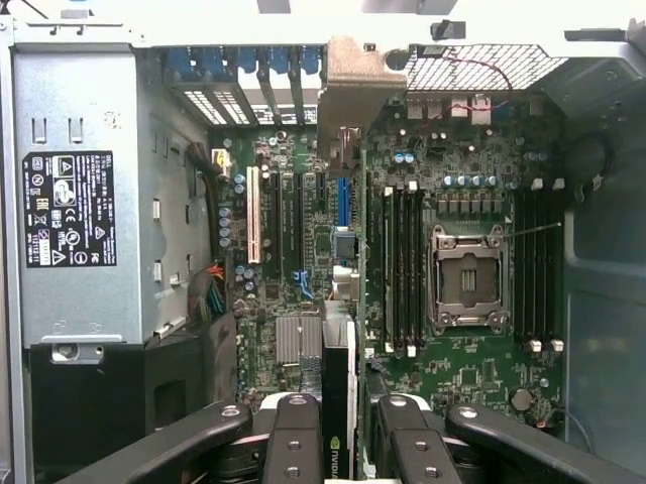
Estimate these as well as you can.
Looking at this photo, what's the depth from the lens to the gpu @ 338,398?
0.118 metres.
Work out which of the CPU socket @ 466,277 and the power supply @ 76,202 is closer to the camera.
The power supply.
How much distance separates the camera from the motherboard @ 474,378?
0.373 metres.
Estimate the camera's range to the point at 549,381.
0.374 metres.
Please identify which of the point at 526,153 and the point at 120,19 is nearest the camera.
The point at 120,19.
